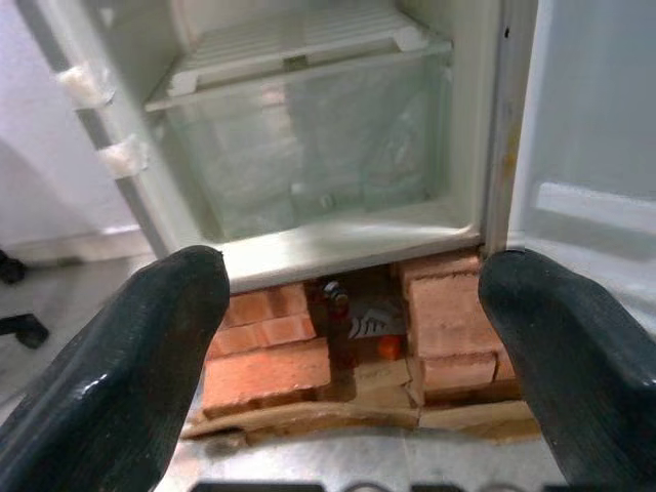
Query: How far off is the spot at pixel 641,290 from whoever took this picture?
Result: 364 millimetres
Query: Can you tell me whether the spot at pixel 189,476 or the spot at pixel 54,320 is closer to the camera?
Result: the spot at pixel 189,476
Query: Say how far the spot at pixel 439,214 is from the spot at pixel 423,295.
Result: 124 millimetres
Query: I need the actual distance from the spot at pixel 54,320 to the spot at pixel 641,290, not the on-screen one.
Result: 1069 millimetres
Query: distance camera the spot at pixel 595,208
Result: 352 millimetres
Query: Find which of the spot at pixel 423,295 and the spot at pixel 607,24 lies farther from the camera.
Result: the spot at pixel 423,295
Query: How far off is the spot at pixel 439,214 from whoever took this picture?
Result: 609 millimetres
